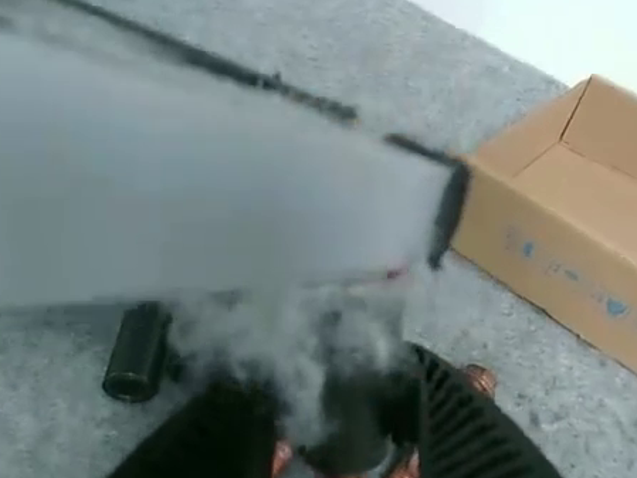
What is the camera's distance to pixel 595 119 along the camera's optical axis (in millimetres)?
390

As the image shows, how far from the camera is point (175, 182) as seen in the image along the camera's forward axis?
0.231ft

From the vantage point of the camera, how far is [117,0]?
18.68 inches

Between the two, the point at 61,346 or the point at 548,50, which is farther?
the point at 548,50

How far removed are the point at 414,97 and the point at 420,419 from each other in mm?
357

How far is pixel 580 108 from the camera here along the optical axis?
39.3 cm

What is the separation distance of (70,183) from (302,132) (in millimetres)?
28

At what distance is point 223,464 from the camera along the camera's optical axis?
0.306ft

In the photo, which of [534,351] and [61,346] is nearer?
[61,346]

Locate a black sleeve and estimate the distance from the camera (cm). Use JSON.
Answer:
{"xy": [353, 429], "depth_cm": 11.7}

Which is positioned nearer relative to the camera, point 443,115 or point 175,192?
point 175,192

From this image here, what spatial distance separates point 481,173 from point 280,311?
191 millimetres

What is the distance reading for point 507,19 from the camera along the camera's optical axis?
1.637ft

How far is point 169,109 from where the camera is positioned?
67mm

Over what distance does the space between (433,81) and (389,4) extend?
5.09 inches

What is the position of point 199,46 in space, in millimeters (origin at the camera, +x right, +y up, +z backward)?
(-80, 131, -443)

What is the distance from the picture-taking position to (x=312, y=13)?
1.682 feet

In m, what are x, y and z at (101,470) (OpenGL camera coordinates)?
(-0.069, -0.074, -0.215)
